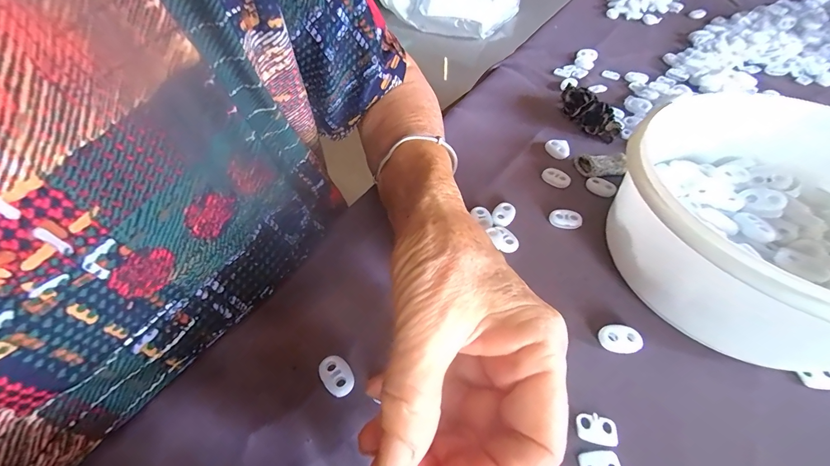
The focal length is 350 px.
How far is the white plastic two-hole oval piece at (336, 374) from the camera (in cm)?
18.9
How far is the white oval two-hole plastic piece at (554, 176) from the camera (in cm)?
28.6
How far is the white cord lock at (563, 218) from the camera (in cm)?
25.7
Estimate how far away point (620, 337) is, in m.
0.20
